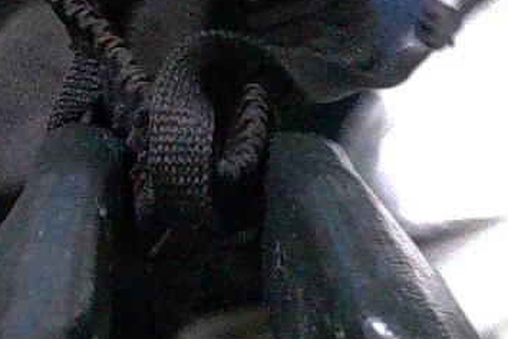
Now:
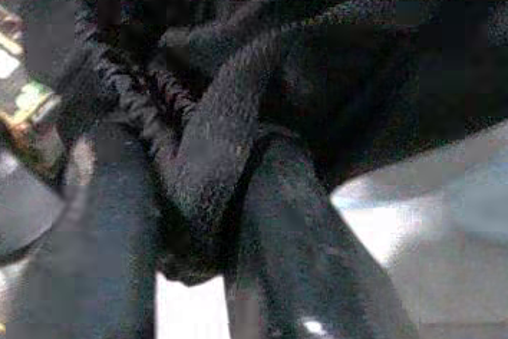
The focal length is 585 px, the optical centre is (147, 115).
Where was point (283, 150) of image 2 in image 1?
on the gripper
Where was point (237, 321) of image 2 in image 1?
on the gripper
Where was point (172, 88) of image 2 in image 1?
on the gripper
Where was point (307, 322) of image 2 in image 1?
on the gripper
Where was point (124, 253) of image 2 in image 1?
on the gripper
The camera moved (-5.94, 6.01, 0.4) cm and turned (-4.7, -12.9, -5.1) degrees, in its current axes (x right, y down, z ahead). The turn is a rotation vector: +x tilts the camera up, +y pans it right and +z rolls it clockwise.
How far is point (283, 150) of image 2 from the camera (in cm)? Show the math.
Match in image 1: it moves with the camera, so can't triangulate
Estimated depth ≈ 7.7 cm
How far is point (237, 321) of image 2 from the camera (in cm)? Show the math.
Match in image 1: it moves with the camera, so can't triangulate
Estimated depth ≈ 6.8 cm
